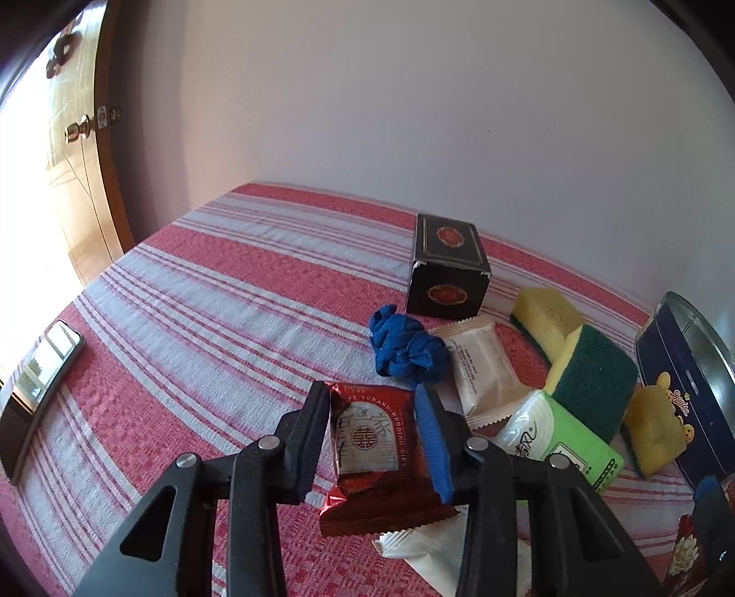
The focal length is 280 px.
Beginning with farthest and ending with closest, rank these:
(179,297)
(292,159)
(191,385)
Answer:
(292,159) → (179,297) → (191,385)

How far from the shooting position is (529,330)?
0.647 feet

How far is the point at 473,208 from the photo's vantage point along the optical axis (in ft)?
1.143

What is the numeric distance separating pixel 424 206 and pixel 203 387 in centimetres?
34.9

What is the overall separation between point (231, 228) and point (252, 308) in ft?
0.497

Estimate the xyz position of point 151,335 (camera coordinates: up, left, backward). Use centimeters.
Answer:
(-1.5, 16.5, -16.7)

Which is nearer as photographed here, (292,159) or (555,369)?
(555,369)

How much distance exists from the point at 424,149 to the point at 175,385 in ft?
1.215

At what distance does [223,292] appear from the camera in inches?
8.21

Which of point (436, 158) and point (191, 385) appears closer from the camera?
point (191, 385)

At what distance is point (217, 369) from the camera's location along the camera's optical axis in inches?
6.16

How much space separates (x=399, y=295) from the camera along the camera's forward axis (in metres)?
0.227

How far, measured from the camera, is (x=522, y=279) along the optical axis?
0.893ft

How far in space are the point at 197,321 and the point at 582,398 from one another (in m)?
0.260

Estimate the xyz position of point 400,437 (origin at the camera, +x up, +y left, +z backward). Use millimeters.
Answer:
(-46, -12, -100)

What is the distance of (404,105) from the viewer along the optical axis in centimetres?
28.6

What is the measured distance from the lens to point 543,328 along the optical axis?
0.594 feet

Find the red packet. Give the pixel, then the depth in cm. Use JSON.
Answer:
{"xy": [372, 452], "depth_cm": 9.6}
